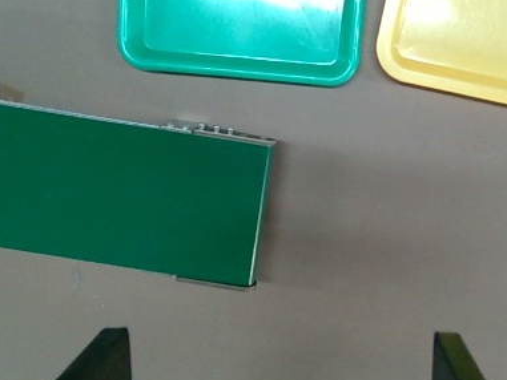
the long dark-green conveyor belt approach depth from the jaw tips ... 0.356 metres
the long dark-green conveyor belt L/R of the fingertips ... left
